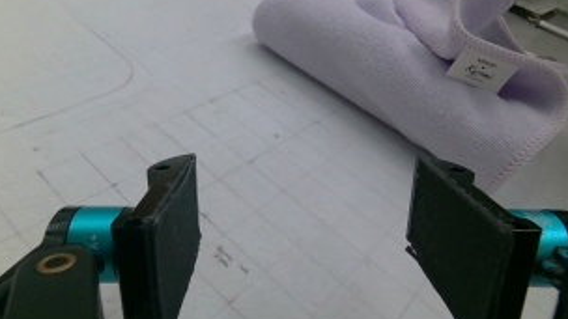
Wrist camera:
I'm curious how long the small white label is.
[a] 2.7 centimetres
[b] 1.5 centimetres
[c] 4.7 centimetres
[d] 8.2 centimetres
[a] 2.7 centimetres
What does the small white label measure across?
1.5 centimetres
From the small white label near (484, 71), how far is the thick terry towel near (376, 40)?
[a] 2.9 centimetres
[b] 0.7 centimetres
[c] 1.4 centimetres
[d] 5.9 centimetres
[d] 5.9 centimetres
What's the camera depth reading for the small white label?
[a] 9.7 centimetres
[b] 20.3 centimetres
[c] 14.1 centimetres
[b] 20.3 centimetres
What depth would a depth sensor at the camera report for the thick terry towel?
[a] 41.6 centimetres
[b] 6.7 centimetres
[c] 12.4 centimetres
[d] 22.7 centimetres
[d] 22.7 centimetres
